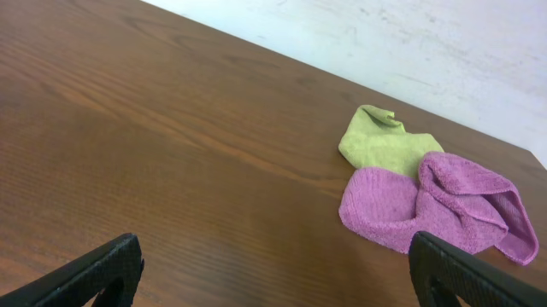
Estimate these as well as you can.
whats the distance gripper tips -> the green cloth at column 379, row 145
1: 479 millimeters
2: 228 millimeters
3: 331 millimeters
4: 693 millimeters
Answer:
3
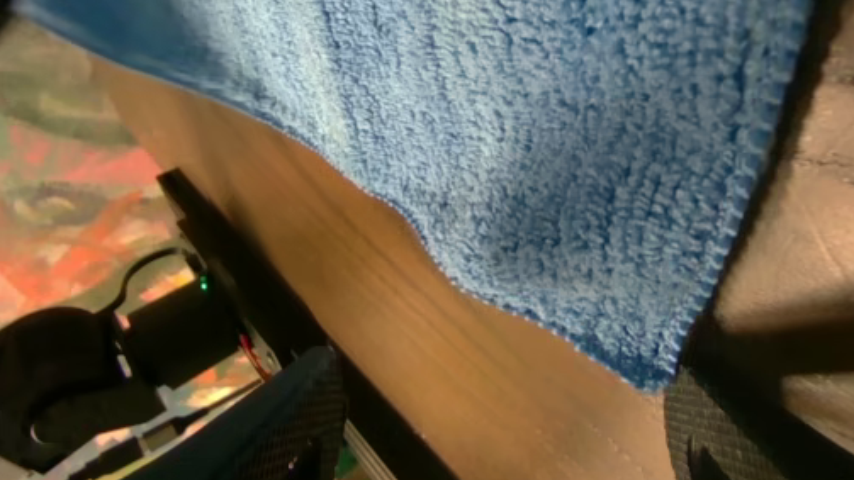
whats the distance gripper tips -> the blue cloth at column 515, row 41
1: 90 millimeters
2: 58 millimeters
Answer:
2
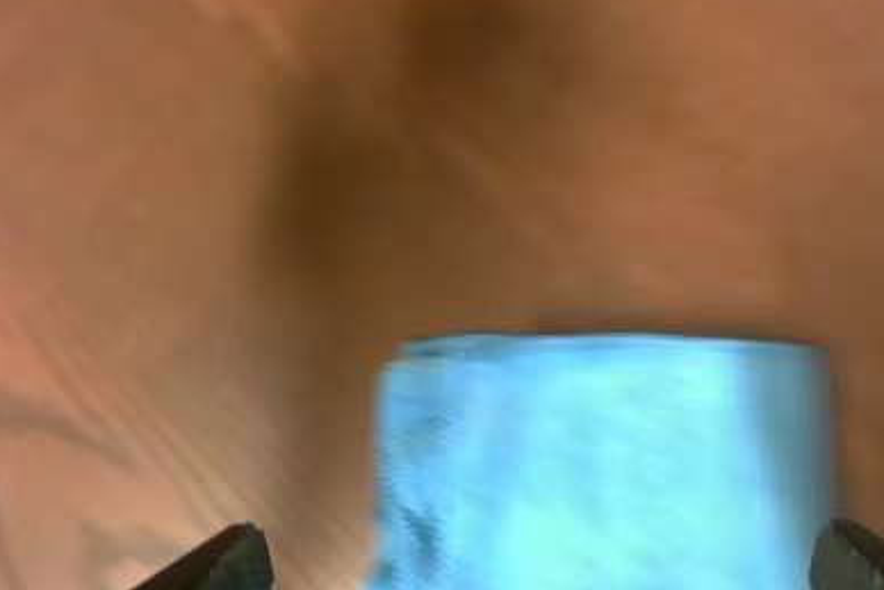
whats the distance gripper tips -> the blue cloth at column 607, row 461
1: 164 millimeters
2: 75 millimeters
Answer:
1
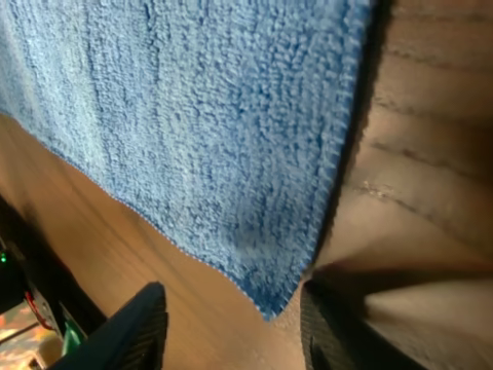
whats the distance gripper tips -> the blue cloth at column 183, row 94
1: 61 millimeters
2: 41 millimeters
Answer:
1
